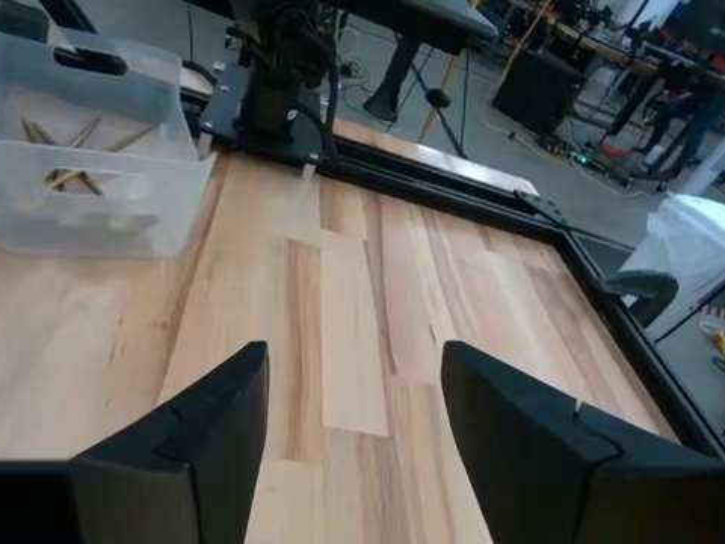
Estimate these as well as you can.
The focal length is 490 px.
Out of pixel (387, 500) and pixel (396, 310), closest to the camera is pixel (387, 500).
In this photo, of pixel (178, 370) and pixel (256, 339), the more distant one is pixel (256, 339).
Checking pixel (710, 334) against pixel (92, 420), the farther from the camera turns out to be pixel (710, 334).
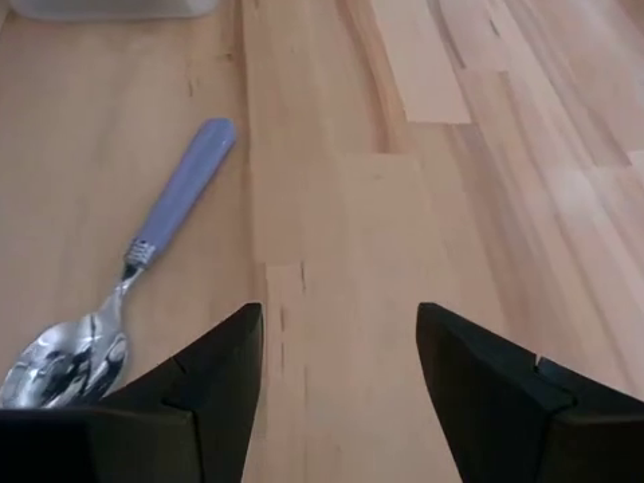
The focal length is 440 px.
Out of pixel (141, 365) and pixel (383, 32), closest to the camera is pixel (141, 365).
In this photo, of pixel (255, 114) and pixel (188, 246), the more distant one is pixel (255, 114).
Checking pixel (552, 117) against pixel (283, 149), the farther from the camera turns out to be pixel (552, 117).
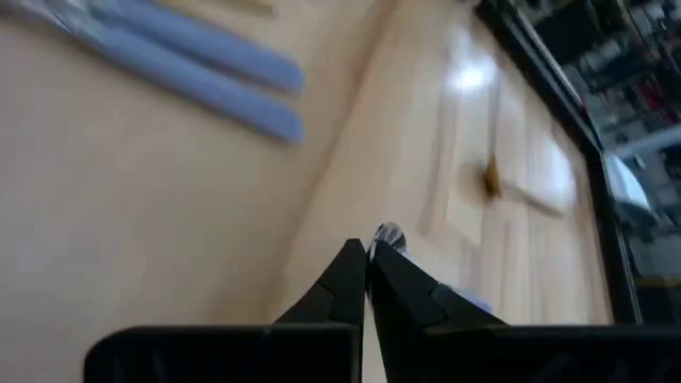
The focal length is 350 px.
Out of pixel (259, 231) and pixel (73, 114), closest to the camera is pixel (73, 114).
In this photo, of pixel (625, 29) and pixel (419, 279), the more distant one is pixel (625, 29).
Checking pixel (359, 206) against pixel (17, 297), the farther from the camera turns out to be pixel (359, 206).
